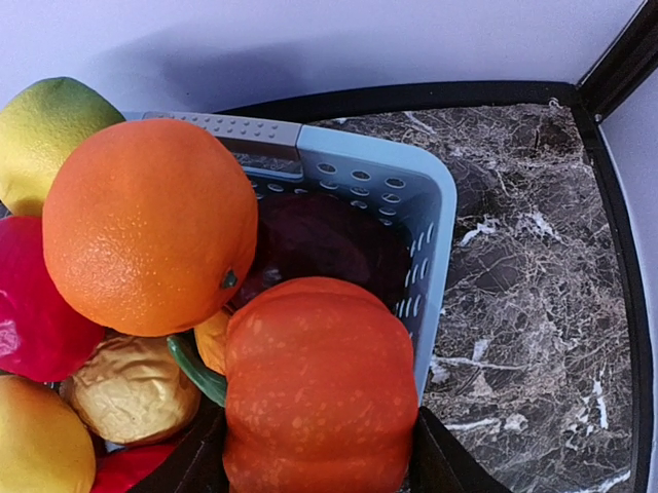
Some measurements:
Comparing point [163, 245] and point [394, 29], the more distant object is point [394, 29].
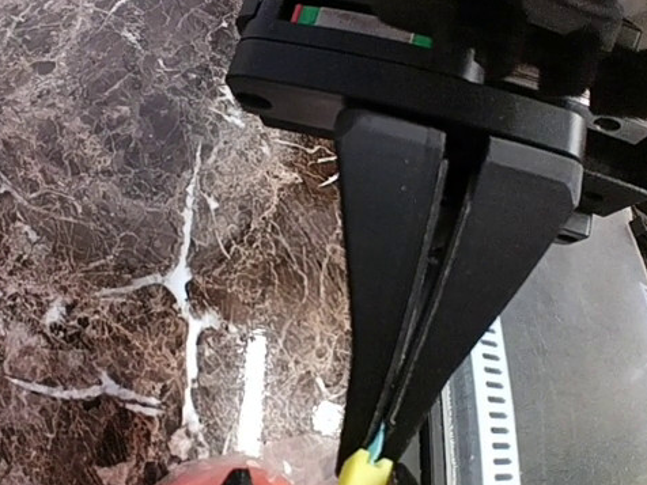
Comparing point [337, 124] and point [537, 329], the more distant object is point [537, 329].
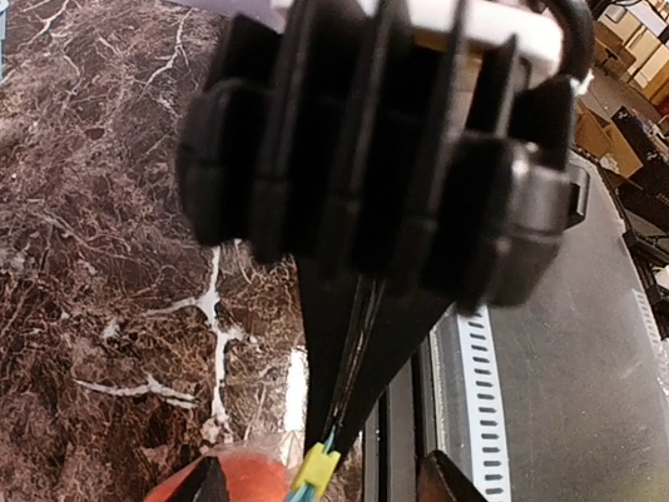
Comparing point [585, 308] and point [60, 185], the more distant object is point [585, 308].
